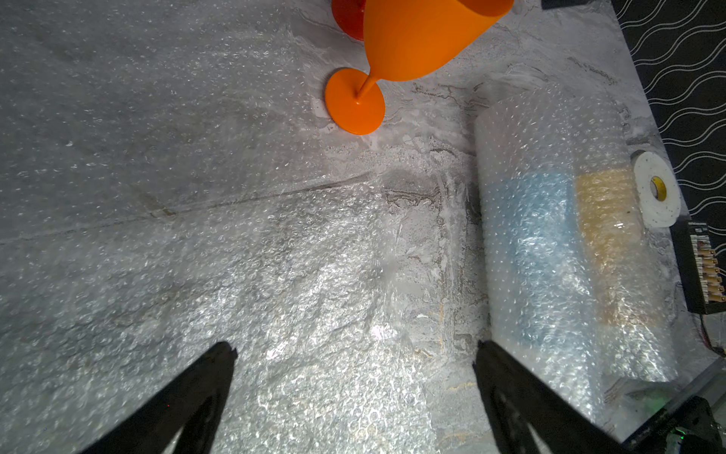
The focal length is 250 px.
Tell me how much farther the gripper must advance to line up with the bubble-wrap sheet at x=538, y=275. Measure in meters. Just the number.
Answer: 0.140
Gripper needs to go left or right to reach the bubble-wrap sheet at x=538, y=275?
Answer: right
